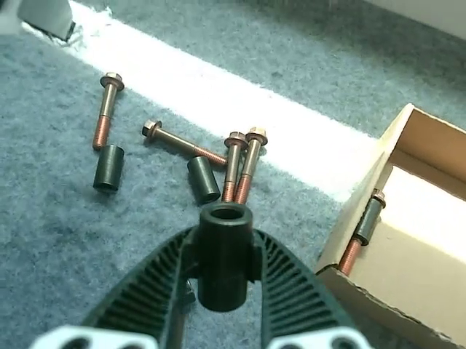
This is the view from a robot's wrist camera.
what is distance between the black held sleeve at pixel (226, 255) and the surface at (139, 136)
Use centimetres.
approximately 19.7 centimetres
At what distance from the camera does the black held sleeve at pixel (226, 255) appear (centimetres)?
approximately 11.2 centimetres
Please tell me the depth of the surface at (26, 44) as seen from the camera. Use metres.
approximately 0.320 metres
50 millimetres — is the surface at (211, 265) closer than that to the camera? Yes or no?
no
